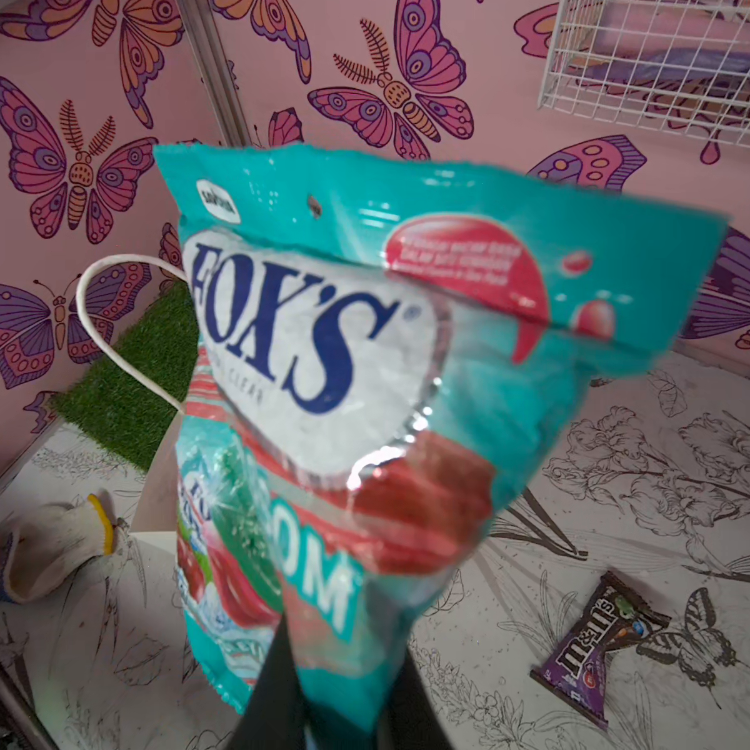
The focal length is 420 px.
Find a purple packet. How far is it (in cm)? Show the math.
Pixel: (618, 620)
Endpoints: (566, 702), (643, 600)
Size in the image = √((643 − 566)² + (702 − 600)²) = 128 px
Actual size ≈ 11.1 cm
Depth = focal length × actual size ÷ size in the image = 420 × 11.1 ÷ 128 = 36.4 cm
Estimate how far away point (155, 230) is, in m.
0.693
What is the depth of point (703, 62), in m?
0.249
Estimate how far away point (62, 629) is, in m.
0.472
